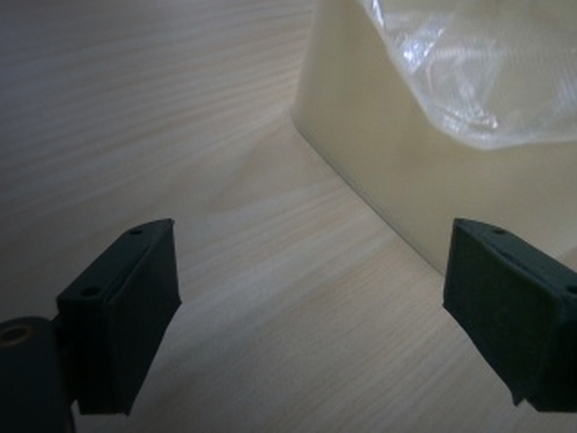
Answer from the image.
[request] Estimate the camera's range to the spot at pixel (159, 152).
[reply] I'd say 17.8 centimetres.
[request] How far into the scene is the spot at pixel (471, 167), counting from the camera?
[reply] I'd estimate 13.8 centimetres.
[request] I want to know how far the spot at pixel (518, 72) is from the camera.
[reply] The depth is 10.2 centimetres.
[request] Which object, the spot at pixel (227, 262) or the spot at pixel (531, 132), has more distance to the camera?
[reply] The spot at pixel (227, 262).
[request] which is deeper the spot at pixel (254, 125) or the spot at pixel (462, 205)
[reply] The farther one is the spot at pixel (254, 125).
